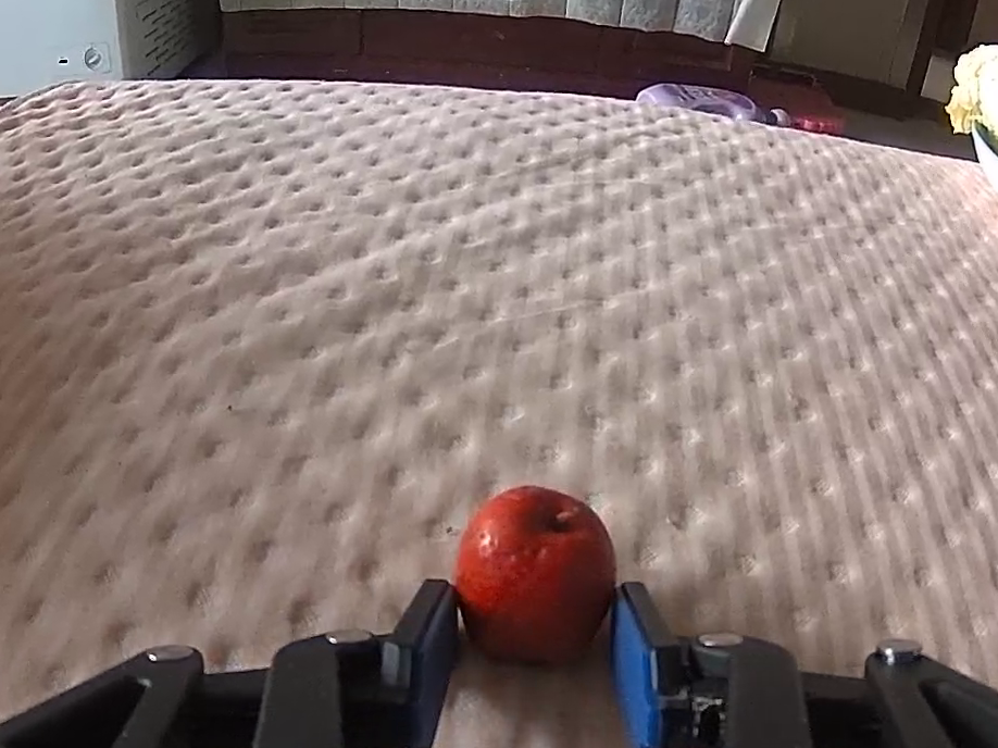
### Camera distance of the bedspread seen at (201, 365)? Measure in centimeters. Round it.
Looks like 23 centimeters.

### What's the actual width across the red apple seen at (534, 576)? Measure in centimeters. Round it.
About 3 centimeters.

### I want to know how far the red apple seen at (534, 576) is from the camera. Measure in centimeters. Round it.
Approximately 14 centimeters.

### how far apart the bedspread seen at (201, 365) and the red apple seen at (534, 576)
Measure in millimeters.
It comes to 139 millimeters.

